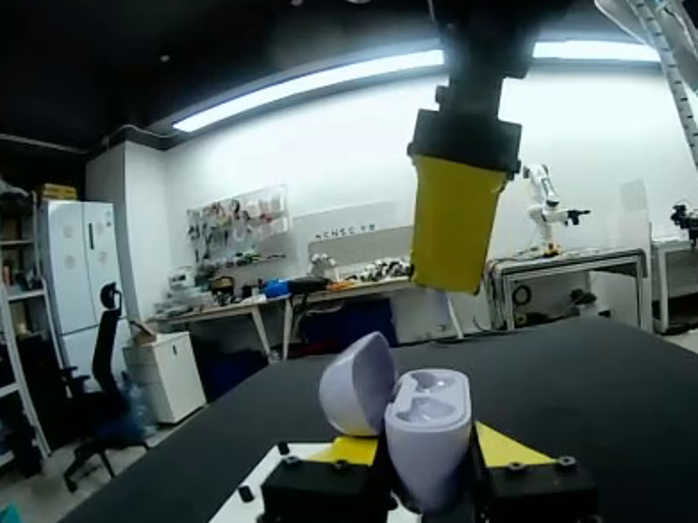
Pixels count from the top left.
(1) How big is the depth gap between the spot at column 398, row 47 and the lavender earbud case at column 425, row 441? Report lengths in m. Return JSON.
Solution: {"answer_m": 2.60}
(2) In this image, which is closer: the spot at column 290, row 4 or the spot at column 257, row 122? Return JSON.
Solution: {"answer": "spot at column 290, row 4"}
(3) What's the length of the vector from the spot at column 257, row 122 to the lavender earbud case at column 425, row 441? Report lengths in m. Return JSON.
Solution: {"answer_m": 3.85}
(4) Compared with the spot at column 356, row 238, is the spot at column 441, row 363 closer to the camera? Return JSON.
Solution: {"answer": true}
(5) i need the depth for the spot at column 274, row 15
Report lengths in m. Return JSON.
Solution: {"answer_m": 2.83}
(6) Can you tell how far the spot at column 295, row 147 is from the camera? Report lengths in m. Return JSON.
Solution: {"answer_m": 3.40}
